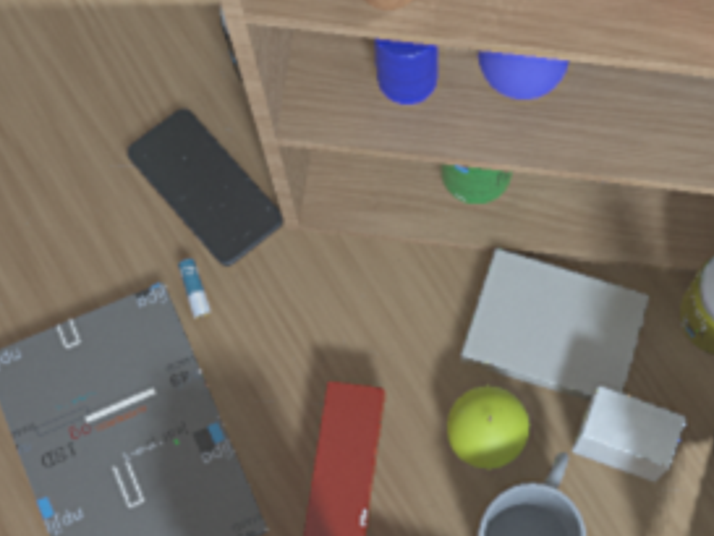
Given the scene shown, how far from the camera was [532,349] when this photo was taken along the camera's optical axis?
3.899ft

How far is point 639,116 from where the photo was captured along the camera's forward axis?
104.6 cm

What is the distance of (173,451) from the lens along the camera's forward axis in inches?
46.81

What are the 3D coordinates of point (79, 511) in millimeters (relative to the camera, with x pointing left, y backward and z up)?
(217, -1179, -194)

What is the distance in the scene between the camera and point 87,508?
1.179 m

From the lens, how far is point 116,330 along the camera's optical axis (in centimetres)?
122.1

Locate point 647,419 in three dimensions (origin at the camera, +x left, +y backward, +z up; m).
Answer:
(-0.230, -1.112, -0.121)

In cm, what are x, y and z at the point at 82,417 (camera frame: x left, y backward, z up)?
(21.9, -120.1, -12.1)

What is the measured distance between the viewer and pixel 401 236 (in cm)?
123.5

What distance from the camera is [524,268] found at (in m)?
1.209

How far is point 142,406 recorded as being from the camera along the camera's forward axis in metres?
1.201

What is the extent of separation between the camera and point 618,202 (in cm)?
123.5
